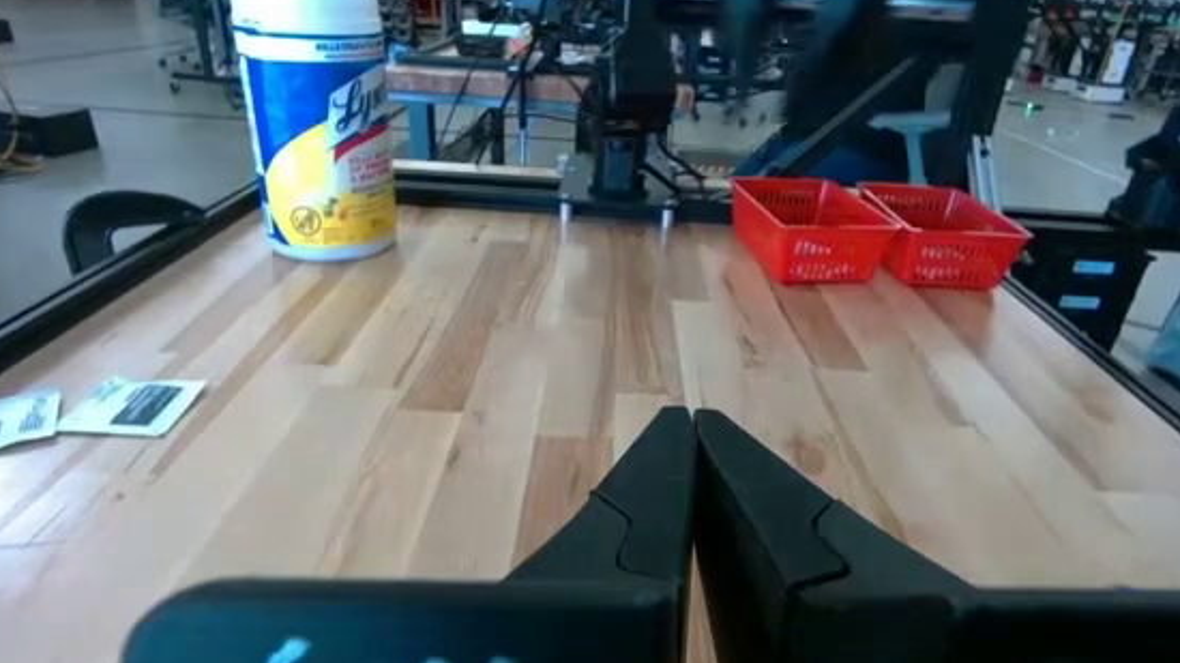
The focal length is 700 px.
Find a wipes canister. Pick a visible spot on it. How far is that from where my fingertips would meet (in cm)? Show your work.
Where the fingertips would meet: at (703, 451), depth ~ 11.0 cm
Wipes canister: at (305, 22), depth ~ 50.1 cm
Ahead = object depth - fingertip depth = 50.1 - 11.0 = 39.1 cm
Right of the fingertips ~ -25.2 cm
Down from the fingertips ~ -24.2 cm
Total distance = sqrt(ahead**2 + right**2 + down**2) = sqrt(39.1**2 + (-25.2)**2 + (-24.2)**2) = 52.4 cm
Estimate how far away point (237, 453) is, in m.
0.359
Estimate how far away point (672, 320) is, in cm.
53.3
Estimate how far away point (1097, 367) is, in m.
0.507
